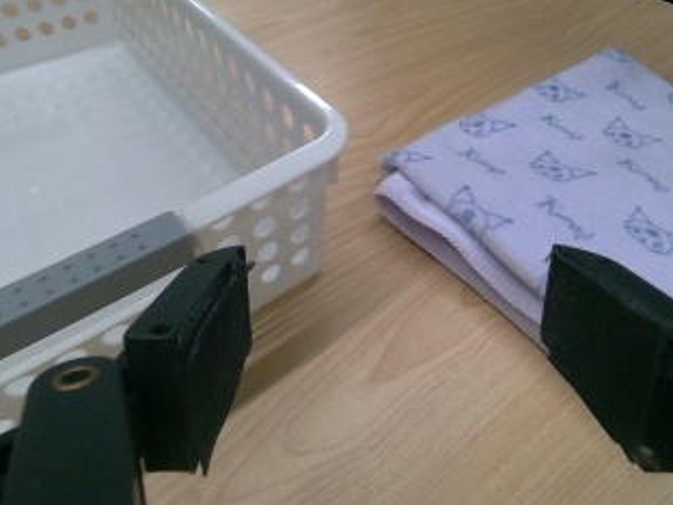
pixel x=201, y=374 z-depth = 7.3 cm
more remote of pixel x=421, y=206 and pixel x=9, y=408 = pixel x=421, y=206
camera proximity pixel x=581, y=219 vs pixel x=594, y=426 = pixel x=594, y=426
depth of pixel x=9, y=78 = 31.3 cm
